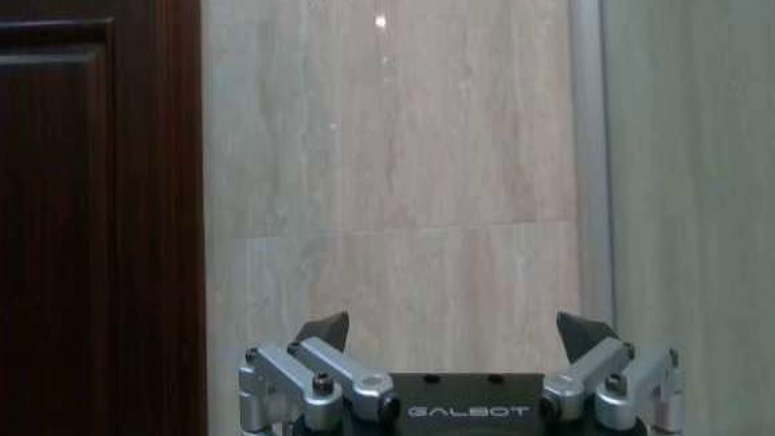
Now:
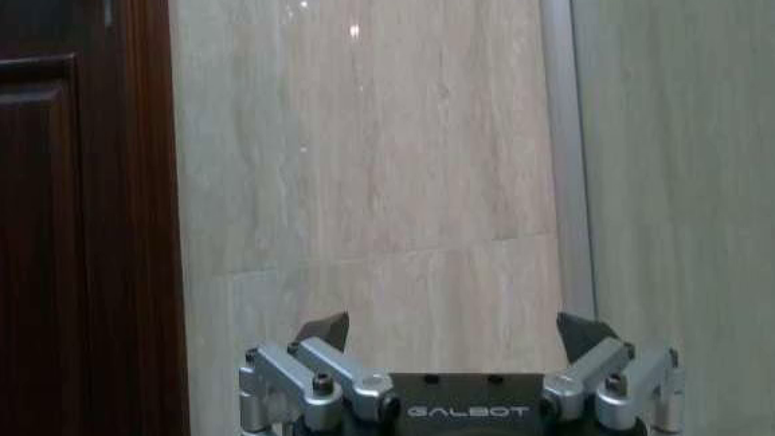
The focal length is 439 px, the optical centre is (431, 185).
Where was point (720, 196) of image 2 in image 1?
[750, 193]
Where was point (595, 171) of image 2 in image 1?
[618, 157]
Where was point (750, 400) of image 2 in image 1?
[773, 406]
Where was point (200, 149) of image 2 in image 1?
[226, 114]
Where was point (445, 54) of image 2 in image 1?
[469, 32]
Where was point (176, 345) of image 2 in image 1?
[197, 302]
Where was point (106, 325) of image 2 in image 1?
[133, 281]
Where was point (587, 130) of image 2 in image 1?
[612, 116]
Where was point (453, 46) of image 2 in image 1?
[477, 24]
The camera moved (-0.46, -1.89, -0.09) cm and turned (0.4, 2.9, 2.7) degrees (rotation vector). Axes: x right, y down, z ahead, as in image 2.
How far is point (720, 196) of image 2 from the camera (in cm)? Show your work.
Same point in image 1: (750, 193)
Lens distortion: small
Corrected for the turn = (750, 193) rotated by (-0.4, -2.9, -2.7) degrees = (717, 182)
Shift in y = 182 - 196 = -14 px
Pixels from centre = 182 - 185 = -3 px
Depth = (focal length * move down - pixels from centre * move ahead) / shift = (439 * (-1.89) - (-3) * (-0.09)) / (-14) = (-829.71 - 0.27) / (-14) = -829.98 / (-14) = 59.3 cm
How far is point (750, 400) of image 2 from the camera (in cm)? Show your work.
Same point in image 1: (773, 406)
Lens distortion: small, but non-square pixels can throw off triangulation
Depth: about 58.7 cm
